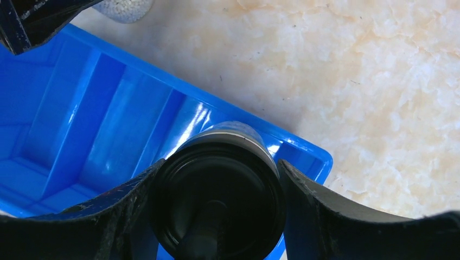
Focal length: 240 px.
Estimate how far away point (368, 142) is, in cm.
30.5
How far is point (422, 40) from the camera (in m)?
0.289
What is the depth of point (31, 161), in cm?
31.0
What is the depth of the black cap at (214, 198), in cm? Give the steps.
Physical span: about 5.8 cm
Edges: (152, 198), (283, 199)
Apparent span = sqrt((283 - 152)^2 + (199 - 198)^2) = 131 px
Distance = focal length * physical span / apparent span = 240 * 5.8 / 131 = 10.6 cm
